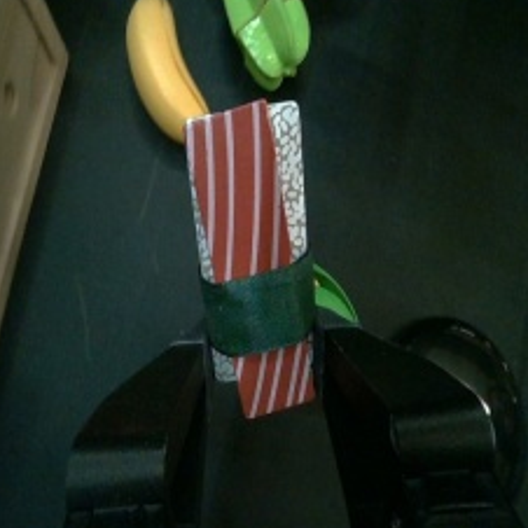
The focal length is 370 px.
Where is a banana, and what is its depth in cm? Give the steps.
Position in the image: (164, 82)
Opposite edges: (133, 78), (183, 59)
Size in pixels = √((183 - 133)² + (78 - 59)²) = 53 px
Actual size ≈ 3.4 cm
Depth = focal length · actual size / size in pixels = 370 · 3.4 / 53 = 23.7 cm
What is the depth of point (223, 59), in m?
0.275
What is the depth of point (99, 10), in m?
0.272
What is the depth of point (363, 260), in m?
0.266
